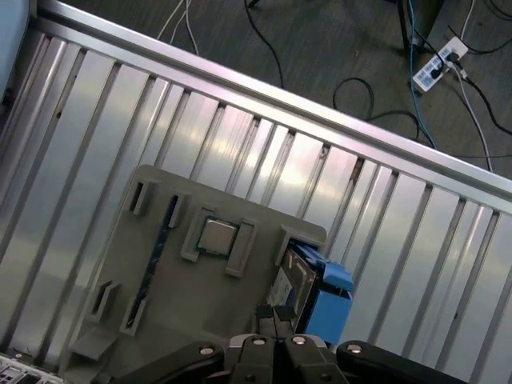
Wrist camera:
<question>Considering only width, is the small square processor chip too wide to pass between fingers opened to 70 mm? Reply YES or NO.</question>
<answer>NO</answer>
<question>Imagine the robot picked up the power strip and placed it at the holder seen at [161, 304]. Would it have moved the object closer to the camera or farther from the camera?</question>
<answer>Closer</answer>
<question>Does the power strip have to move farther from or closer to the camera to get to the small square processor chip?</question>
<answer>Closer</answer>
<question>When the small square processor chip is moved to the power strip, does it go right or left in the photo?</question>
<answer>Right</answer>
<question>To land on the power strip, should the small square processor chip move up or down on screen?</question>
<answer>Up</answer>
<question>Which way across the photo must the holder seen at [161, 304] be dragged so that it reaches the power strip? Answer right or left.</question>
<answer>Right</answer>
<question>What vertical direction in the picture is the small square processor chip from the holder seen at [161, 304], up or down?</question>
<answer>Up</answer>
